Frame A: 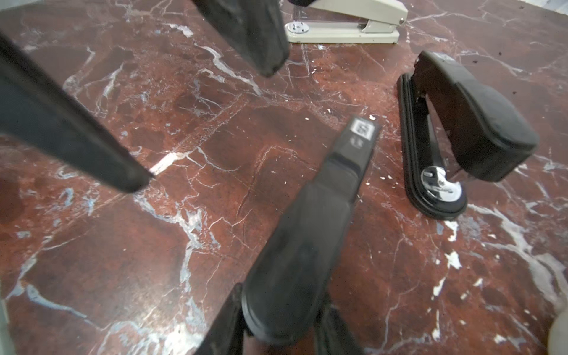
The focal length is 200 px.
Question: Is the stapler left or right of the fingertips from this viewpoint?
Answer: Right.

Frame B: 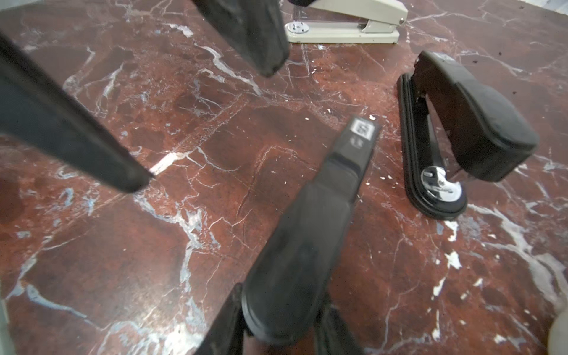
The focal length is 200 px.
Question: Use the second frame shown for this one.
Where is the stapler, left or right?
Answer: Right.

